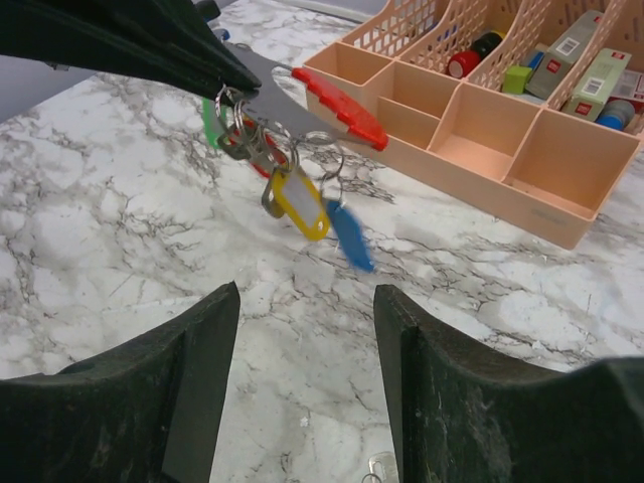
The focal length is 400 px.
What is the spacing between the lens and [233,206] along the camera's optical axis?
43.1 cm

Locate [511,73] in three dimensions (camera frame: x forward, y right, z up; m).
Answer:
(0.488, 0.234, 0.211)

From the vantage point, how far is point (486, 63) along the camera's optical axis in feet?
1.381

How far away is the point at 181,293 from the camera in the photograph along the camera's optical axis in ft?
1.208

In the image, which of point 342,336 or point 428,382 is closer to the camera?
point 428,382

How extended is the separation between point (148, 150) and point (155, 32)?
1.267 feet

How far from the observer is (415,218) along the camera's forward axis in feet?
1.320

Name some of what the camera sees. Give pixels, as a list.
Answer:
- keyring (300, 203)

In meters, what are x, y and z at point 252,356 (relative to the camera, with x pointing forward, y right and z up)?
(0.325, -0.059, -0.093)

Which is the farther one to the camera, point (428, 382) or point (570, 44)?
point (570, 44)

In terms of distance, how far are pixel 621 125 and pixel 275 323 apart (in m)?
0.428

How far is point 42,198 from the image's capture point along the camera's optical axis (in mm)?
461

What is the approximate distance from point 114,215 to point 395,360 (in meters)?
0.416

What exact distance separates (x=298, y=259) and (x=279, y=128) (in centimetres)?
21.7

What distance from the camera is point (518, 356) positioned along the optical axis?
310mm

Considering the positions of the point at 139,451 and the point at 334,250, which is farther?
the point at 334,250

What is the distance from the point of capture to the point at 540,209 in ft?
1.173

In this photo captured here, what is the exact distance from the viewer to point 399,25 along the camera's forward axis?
543 millimetres
